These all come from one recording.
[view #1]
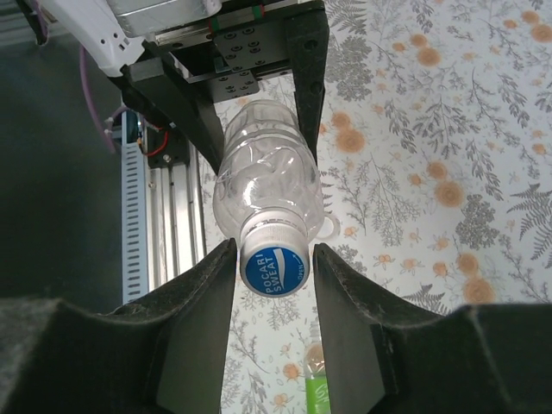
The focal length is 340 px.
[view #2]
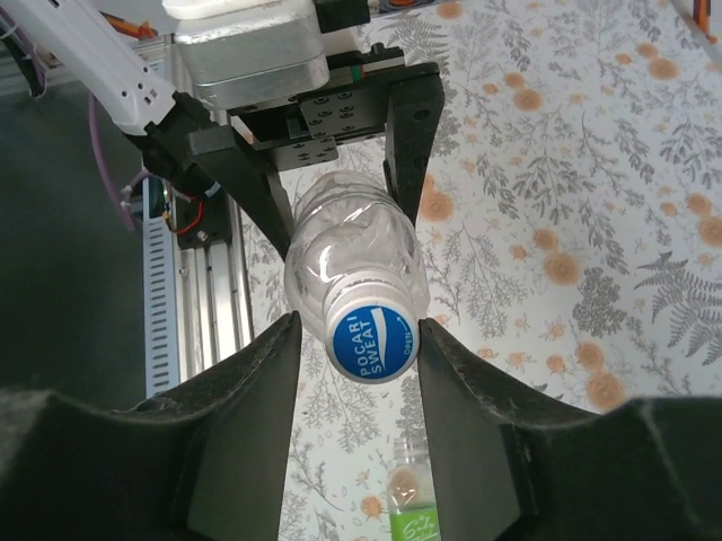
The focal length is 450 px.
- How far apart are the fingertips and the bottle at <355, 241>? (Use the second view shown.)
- 2 inches
